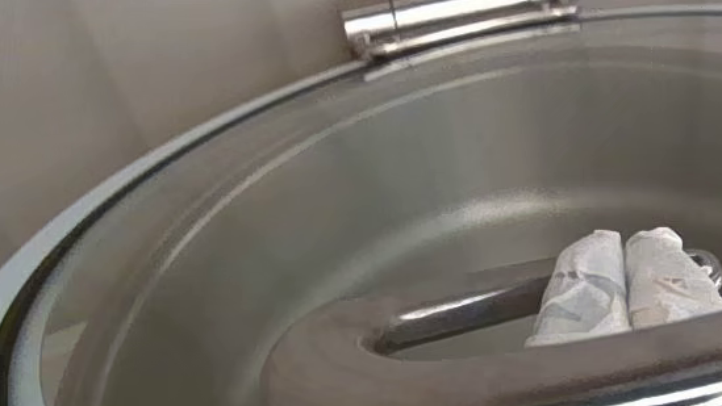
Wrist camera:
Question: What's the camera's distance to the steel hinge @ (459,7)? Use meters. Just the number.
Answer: 0.43

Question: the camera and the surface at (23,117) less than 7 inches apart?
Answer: No.

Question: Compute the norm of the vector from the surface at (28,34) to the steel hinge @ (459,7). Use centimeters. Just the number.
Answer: 19

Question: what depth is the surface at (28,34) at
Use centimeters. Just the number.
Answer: 42

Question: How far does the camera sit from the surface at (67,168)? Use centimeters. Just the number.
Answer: 45

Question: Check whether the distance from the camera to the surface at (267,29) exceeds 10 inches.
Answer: Yes.

